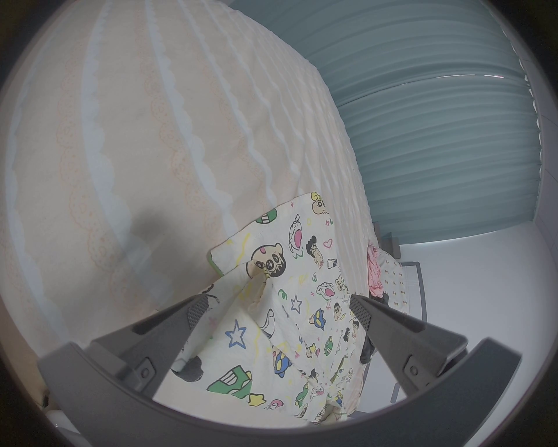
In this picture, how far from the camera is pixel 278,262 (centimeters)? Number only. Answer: 17.1
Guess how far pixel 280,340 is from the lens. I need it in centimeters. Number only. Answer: 12.6
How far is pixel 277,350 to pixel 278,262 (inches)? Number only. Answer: 4.0
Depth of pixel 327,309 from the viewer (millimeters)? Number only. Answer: 263
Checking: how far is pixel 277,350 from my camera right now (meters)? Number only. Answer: 0.136
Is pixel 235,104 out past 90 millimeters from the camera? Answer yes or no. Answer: yes
